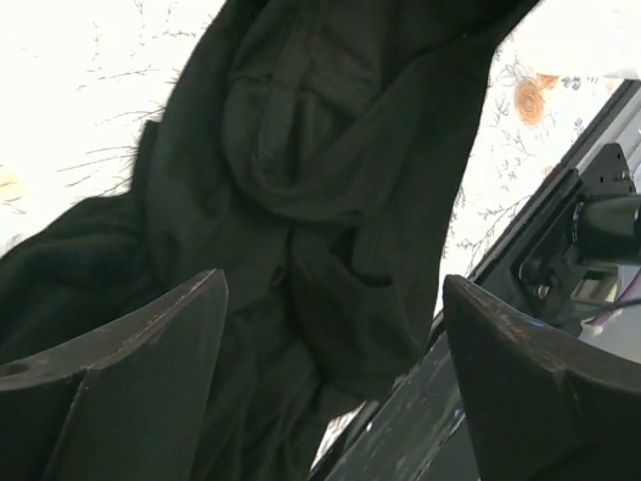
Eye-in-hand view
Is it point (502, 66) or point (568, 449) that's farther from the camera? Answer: point (502, 66)
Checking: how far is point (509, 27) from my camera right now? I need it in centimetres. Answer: 22.7 cm
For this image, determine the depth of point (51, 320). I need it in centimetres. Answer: 18.7 cm
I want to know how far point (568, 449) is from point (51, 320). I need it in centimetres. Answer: 18.3 cm
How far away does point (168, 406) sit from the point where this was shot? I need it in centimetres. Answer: 10.4 cm
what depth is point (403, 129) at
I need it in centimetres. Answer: 26.3 cm
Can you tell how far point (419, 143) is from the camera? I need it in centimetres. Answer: 27.4 cm
